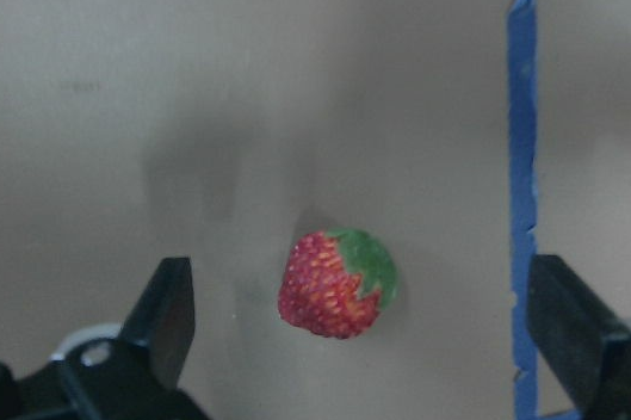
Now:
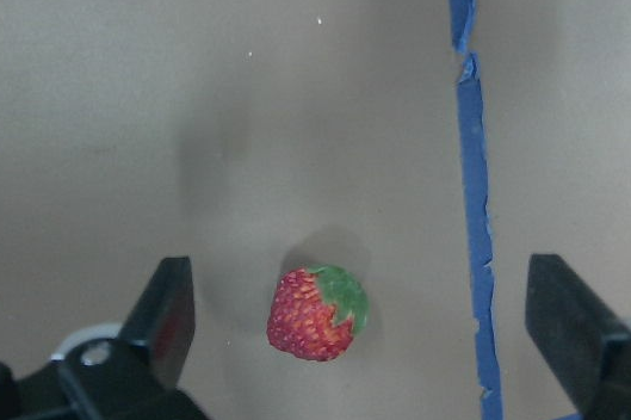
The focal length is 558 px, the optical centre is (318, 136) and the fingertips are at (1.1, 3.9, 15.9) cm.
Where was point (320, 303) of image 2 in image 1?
[342, 272]
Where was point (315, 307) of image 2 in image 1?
[336, 276]
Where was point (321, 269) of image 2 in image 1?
[342, 232]
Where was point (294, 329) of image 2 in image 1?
[311, 302]
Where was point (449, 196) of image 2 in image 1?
[491, 150]
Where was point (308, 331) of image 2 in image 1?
[327, 304]
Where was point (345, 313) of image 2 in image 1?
[371, 284]
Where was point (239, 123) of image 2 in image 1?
[246, 60]
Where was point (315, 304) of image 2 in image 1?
[336, 274]
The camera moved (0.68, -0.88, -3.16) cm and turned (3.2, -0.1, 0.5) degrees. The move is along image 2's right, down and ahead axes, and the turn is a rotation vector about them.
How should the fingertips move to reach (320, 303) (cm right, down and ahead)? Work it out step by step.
In image 1: (342, 272)
Lens distortion: small
Without the rotation = (342, 272) rotated by (-3.2, 0.1, -0.5) degrees = (345, 305)
Parallax in x = 345 − 320 = 25 px
Pixels from centre = 345 − 318 = 27 px
Depth = (focal length × move right − pixels from centre × move ahead) / parallax = (558 × 0.68 − 27 × (-3.16)) / 25 = (379.44 − (-85.32)) / 25 = 464.76 / 25 = 18.6 cm
Right of the camera = (x − centre x) × depth / focal length = (320 − 318) × 18.6 / 558 = 0.1 cm
Down from the camera = (y − centre y) × depth / focal length = (303 − 136) × 18.6 / 558 = 5.6 cm
Offset = (right, down, depth) − fingertips = (0.1, 5.6, 18.6) − (1.1, 3.9, 15.9) = (-1.0, 1.7, 2.7) cm
Between the fingers? no
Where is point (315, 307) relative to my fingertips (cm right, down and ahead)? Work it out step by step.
In image 1: (336, 276)
Lens distortion: small
Without the rotation = (336, 276) rotated by (-3.2, 0.1, -0.5) degrees = (339, 309)
Parallax in x = 339 − 315 = 24 px
Pixels from centre = 339 − 318 = 21 px
Depth = (focal length × move right − pixels from centre × move ahead) / parallax = (558 × 0.68 − 21 × (-3.16)) / 24 = (379.44 − (-66.36)) / 24 = 445.8 / 24 = 18.6 cm
Right of the camera = (x − centre x) × depth / focal length = (315 − 318) × 18.6 / 558 = -0.1 cm
Down from the camera = (y − centre y) × depth / focal length = (307 − 136) × 18.6 / 558 = 5.7 cm
Offset = (right, down, depth) − fingertips = (-0.1, 5.7, 18.6) − (1.1, 3.9, 15.9) = (-1.2, 1.8, 2.7) cm
Between the fingers? no
